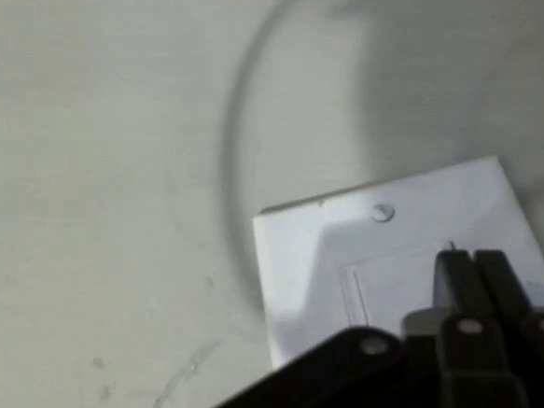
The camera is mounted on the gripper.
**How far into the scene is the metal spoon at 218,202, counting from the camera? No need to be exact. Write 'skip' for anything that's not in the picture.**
skip

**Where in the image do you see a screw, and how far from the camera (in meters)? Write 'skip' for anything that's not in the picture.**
383,213, 0.23 metres

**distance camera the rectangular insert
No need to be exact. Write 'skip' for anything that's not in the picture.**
approximately 0.22 metres

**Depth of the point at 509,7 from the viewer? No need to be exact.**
approximately 0.27 metres

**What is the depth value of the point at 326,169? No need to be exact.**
approximately 0.24 metres

